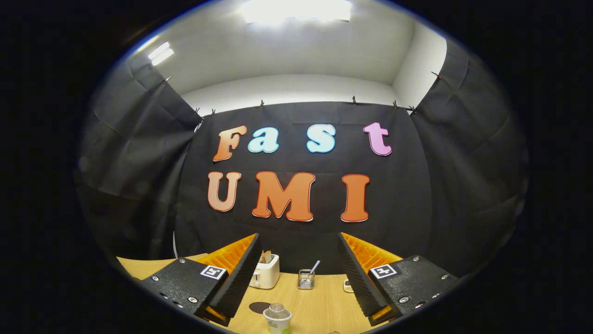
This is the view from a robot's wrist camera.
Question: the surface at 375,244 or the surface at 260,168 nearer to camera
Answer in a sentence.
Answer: In the depth comparison of the surface at 375,244 and the surface at 260,168, the closer one is the surface at 375,244.

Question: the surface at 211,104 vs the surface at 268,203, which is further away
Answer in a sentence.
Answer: Out of the surface at 211,104 and the surface at 268,203, the one further from the camera is the surface at 211,104.

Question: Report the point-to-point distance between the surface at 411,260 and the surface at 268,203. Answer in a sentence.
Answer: Between the surface at 411,260 and the surface at 268,203, the distance is 78.1 cm.

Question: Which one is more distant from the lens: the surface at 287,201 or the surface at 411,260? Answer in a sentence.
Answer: Of the surface at 287,201 and the surface at 411,260, the one with the larger depth is the surface at 287,201.

